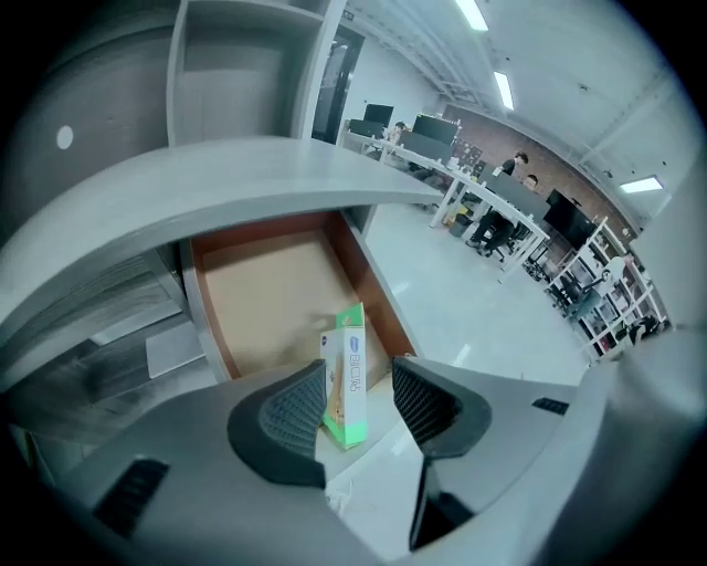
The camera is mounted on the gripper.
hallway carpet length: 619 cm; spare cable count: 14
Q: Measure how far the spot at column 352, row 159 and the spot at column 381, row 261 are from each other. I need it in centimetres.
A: 109 centimeters
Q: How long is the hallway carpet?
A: The hallway carpet is 619 cm long.
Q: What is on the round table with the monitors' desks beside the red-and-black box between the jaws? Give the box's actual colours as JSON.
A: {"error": "the box is not red and black", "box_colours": ["white", "green"]}
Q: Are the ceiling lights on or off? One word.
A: On
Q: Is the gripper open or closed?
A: The gripper is open, with a gap between its two jaws.
